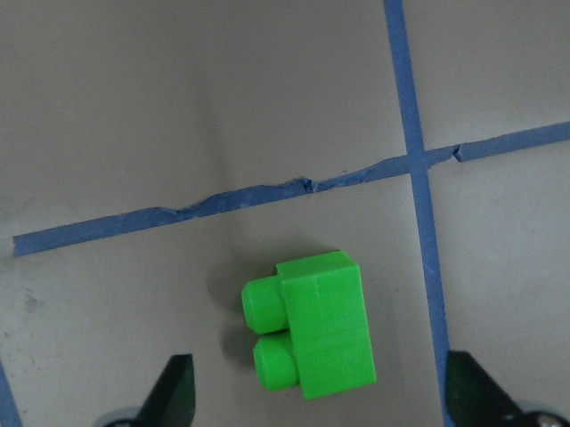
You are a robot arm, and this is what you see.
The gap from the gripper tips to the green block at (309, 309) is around 36 mm.
